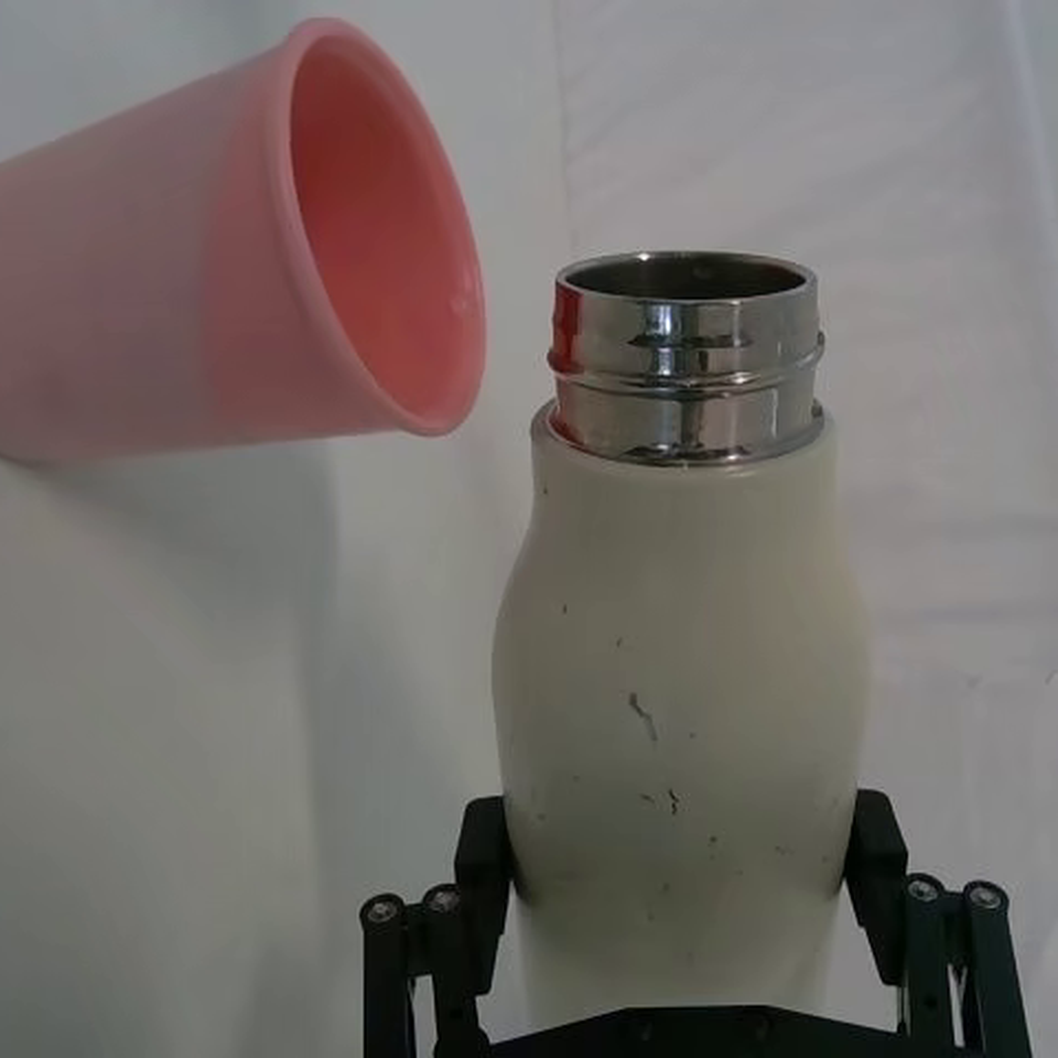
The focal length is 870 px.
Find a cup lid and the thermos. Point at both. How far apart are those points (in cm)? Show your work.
Cup lid: at (221, 276), depth ≈ 12.2 cm
Thermos: at (677, 706), depth ≈ 12.5 cm
Gap in the image plane ≈ 8.9 cm
Depth gap = 12.5 − 12.2 = 0.3 cm
Straight-line distance = √(gap in the image plane² + depth gap²) = √(8.9² + 0.3²) = 8.9 cm
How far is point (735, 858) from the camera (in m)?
0.138
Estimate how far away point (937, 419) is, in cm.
49.6
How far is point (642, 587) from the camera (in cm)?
12.0
